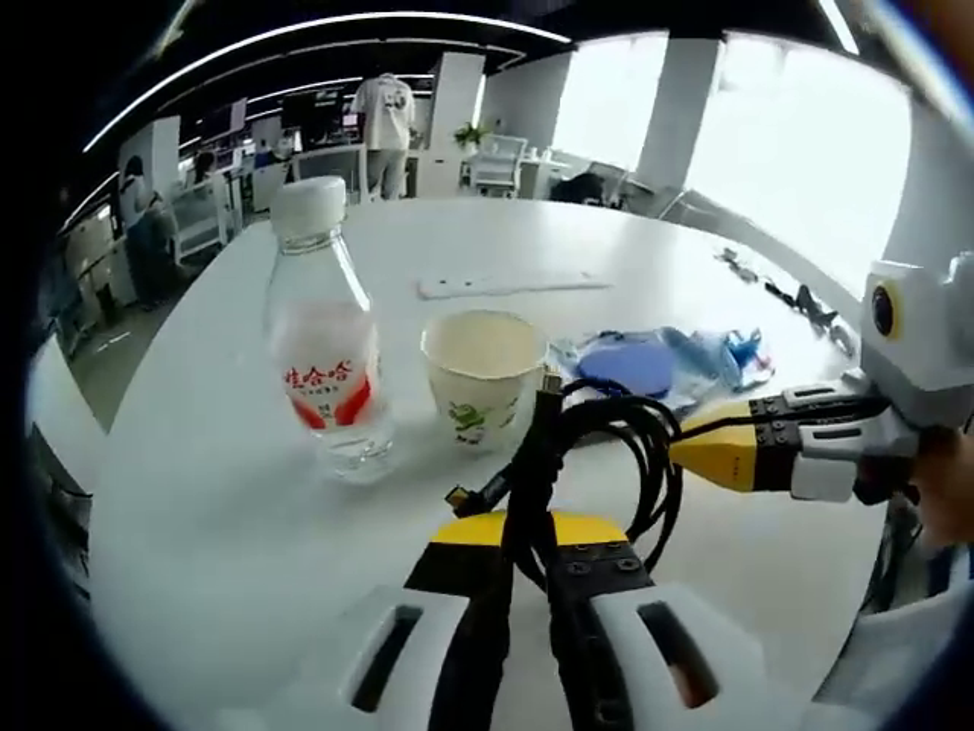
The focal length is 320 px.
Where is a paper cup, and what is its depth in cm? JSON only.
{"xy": [484, 354], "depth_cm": 21.0}
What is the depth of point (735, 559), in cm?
17.5
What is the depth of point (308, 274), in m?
0.103
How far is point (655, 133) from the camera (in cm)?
217.6
